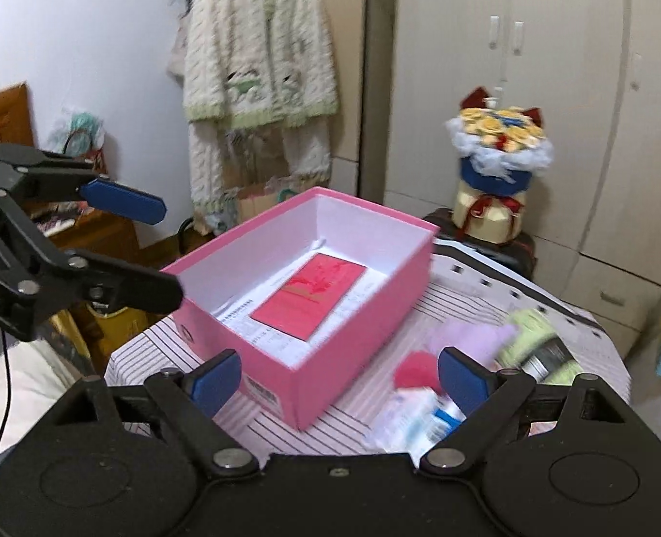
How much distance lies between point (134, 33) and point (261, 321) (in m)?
1.477

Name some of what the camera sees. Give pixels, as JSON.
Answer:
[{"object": "pink box", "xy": [343, 324]}]

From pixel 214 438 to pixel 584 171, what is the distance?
1.109 metres

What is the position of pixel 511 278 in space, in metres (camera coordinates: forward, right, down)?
(0.573, 0.315, 0.017)

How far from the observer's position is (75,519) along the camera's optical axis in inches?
1.30

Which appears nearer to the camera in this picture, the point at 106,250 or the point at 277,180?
the point at 106,250

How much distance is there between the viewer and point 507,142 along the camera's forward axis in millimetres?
712

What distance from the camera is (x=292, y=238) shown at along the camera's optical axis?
0.540 metres

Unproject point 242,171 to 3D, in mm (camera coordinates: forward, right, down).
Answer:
(1701, -436, -480)

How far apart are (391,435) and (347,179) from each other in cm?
126.9

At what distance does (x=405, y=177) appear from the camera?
3.879 feet

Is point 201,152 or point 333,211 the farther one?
point 201,152

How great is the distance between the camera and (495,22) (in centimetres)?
76.3

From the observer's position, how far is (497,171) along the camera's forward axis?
2.422 feet

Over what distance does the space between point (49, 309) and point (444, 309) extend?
47.3cm

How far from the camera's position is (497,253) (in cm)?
87.9

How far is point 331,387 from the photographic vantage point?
34.1 cm
